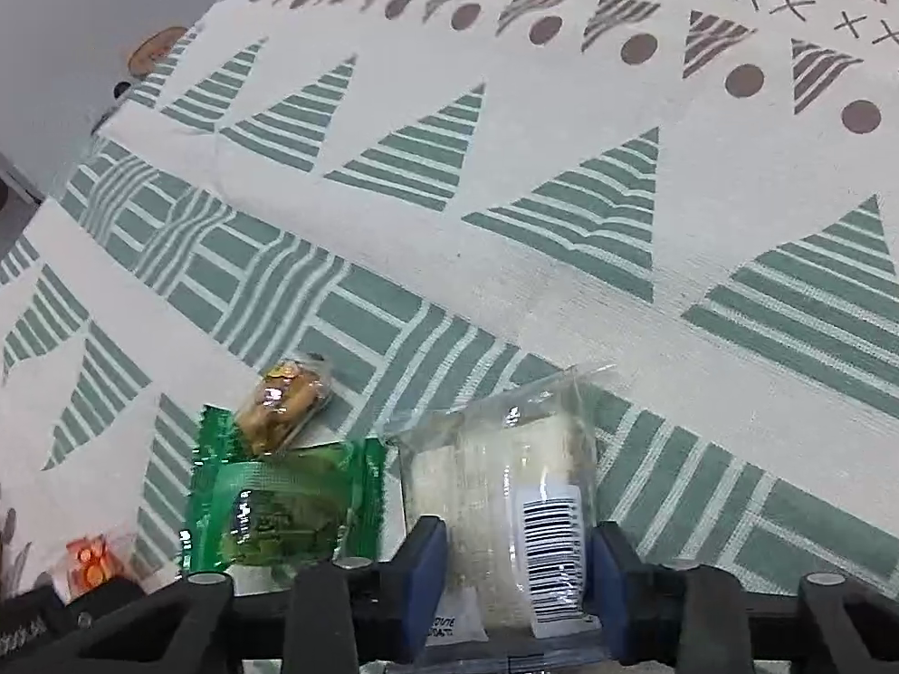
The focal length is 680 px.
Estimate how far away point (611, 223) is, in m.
0.21
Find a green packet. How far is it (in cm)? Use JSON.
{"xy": [284, 508], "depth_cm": 17.5}
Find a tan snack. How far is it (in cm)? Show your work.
Location: (284, 398)
Endpoints: (258, 383), (306, 424)
Size in the image = √((306 - 258)² + (424 - 383)²) = 63 px
Real size ≈ 2.0 cm
Depth = focal length × real size / size in the image = 680 × 2.0 / 63 = 21.6 cm
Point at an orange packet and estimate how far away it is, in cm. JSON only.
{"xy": [89, 562], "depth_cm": 18.9}
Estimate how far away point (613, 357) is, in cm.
19.0
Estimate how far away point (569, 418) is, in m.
0.15
